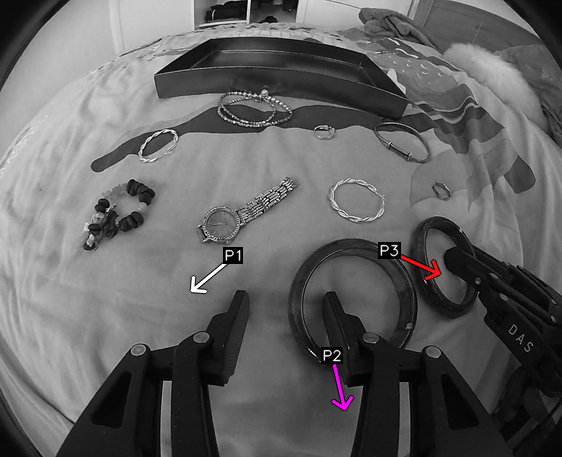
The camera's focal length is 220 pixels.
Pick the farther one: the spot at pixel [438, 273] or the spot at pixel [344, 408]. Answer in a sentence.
Of the spot at pixel [438, 273] and the spot at pixel [344, 408], the one farther from the camera is the spot at pixel [438, 273].
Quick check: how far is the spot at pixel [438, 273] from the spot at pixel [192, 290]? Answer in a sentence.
The direct distance between the spot at pixel [438, 273] and the spot at pixel [192, 290] works out to 15.4 cm.
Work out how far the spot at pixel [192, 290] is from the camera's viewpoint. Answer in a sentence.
The spot at pixel [192, 290] appears at a camera distance of 10.7 cm.
